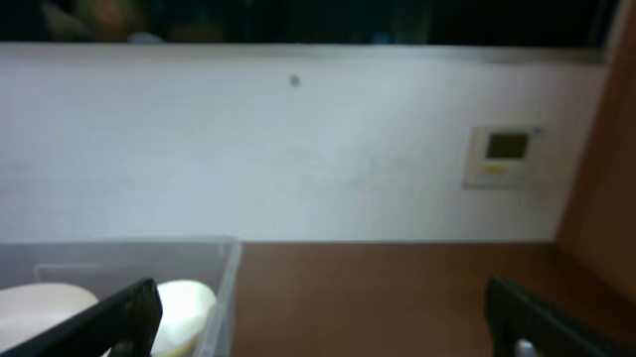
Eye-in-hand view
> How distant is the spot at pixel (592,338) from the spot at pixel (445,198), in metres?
0.637 m
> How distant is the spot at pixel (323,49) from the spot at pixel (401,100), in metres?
0.169 m
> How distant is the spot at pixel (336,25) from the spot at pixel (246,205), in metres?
0.380 m
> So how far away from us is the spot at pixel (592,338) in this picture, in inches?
2.4 in
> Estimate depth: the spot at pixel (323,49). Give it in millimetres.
555 mm
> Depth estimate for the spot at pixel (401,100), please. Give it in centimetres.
58.8 cm
